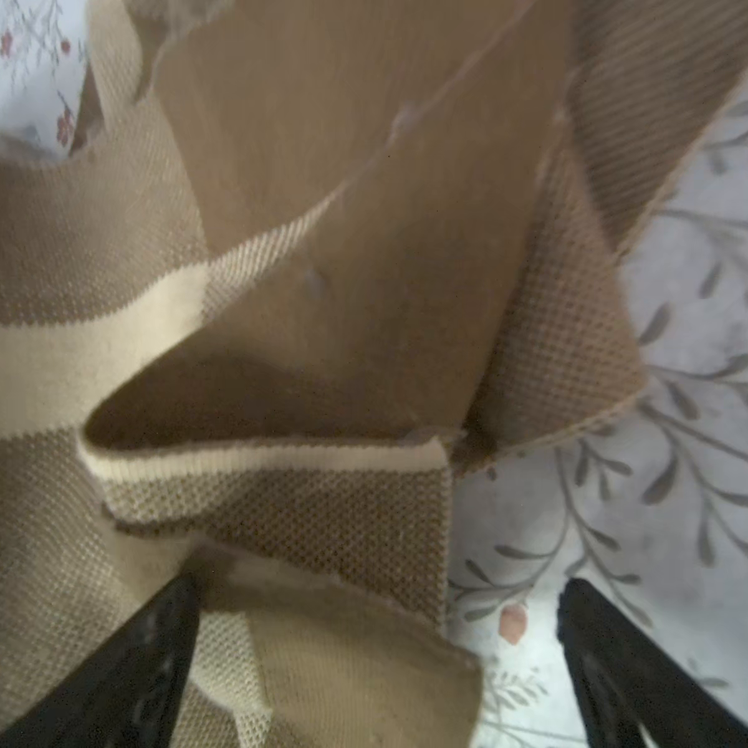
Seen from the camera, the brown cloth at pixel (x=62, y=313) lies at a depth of 0.126 meters.
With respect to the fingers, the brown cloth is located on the left.
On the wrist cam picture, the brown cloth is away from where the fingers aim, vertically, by 0.045 meters up.
